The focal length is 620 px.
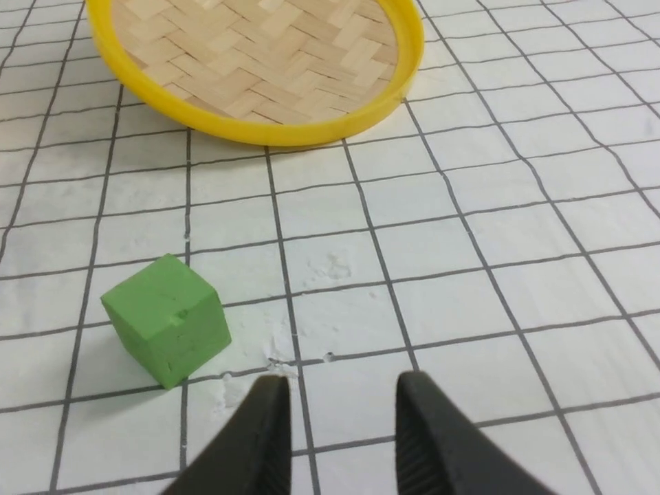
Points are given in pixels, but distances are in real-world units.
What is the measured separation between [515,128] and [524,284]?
0.130 meters

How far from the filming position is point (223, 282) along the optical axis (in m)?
0.301

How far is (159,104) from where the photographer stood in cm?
35.7

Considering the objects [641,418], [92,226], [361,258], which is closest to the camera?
[641,418]

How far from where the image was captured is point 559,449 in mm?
230

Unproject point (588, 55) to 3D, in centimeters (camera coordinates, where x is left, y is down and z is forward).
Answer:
(-18.0, -13.4, 44.3)

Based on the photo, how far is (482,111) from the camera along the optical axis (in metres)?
0.399

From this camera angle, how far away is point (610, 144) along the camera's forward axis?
1.199 ft

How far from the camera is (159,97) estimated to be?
1.165ft

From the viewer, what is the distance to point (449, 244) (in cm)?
31.1

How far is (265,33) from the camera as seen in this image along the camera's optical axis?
0.443 m

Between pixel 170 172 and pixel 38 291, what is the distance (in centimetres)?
10.5

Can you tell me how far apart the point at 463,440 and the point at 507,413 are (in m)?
0.165

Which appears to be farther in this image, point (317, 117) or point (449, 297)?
point (317, 117)

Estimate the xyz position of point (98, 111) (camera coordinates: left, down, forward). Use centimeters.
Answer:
(15.7, -9.3, 42.4)

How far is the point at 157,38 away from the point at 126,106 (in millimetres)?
54

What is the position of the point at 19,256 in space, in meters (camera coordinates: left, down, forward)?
(0.161, 0.005, 0.321)

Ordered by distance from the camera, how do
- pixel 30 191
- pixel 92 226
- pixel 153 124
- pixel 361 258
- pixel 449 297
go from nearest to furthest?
pixel 449 297 → pixel 361 258 → pixel 92 226 → pixel 30 191 → pixel 153 124

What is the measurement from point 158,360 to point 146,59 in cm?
21.6

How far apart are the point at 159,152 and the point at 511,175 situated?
0.210m

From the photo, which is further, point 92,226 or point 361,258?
point 92,226

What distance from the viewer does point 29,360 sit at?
0.271 meters

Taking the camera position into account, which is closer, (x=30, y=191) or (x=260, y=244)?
(x=260, y=244)
